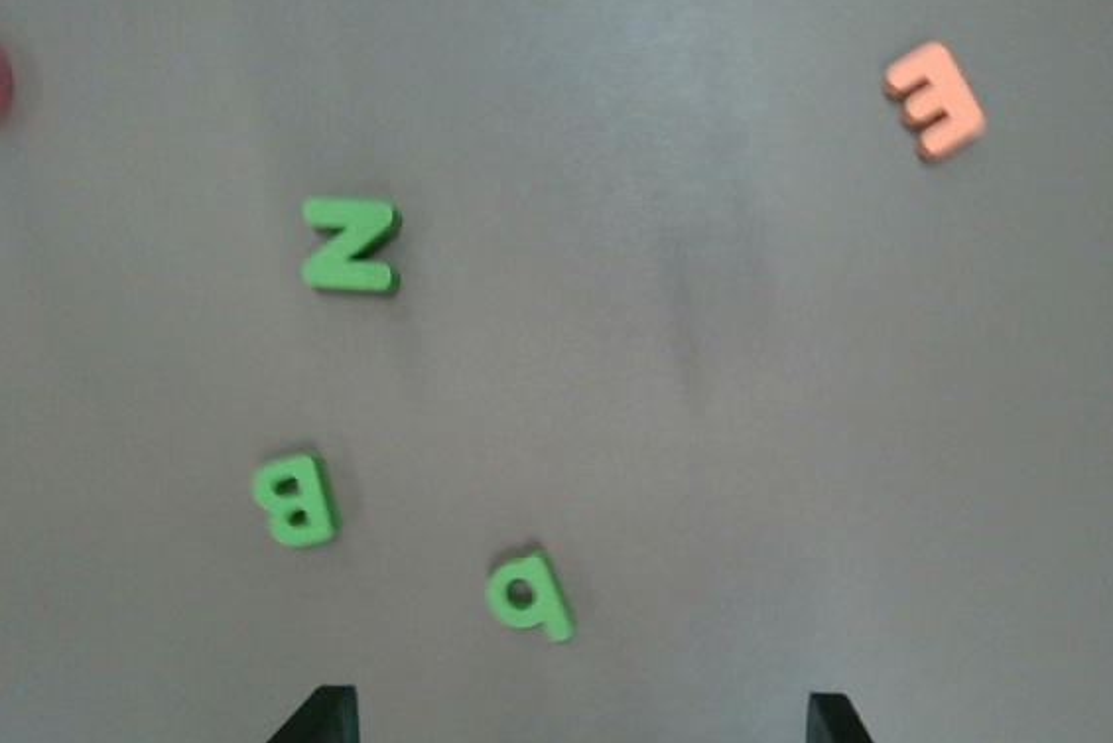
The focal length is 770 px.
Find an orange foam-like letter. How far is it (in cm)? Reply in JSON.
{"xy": [934, 101], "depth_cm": 24.5}
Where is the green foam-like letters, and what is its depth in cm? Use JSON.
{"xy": [526, 594], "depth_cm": 27.9}
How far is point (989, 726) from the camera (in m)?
0.28
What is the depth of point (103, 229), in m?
0.27
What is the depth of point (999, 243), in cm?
25.6
